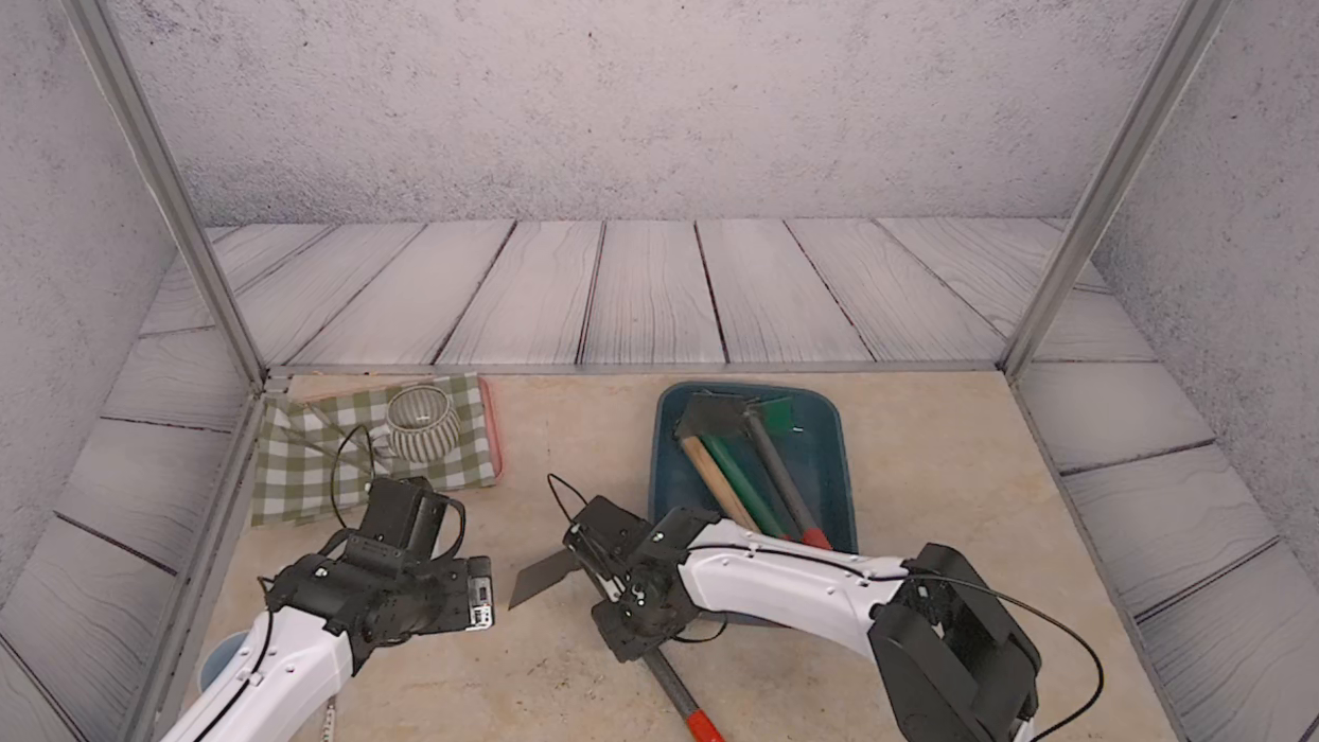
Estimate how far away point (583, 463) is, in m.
1.121
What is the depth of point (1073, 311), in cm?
112.9
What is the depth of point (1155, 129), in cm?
94.5
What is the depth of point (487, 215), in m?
1.071
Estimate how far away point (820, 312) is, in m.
1.205
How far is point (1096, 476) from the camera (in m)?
1.084
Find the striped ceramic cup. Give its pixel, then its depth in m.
(423, 426), 1.062 m
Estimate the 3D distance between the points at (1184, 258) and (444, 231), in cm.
89.7
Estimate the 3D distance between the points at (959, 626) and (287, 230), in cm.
94.4
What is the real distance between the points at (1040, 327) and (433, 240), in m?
0.889
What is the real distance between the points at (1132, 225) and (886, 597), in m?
0.769
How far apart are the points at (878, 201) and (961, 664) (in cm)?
72.5
